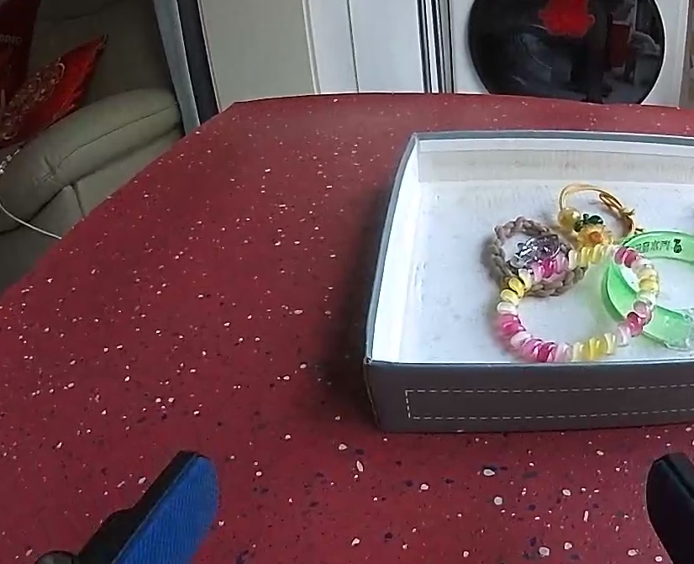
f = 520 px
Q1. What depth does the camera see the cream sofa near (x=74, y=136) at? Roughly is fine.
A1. I'd say 941 millimetres.

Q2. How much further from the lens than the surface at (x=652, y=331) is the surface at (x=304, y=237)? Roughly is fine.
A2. Looks like 125 millimetres.

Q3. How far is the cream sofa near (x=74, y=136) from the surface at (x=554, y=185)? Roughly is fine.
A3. About 973 millimetres.

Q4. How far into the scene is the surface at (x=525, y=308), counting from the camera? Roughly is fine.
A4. Roughly 223 millimetres.

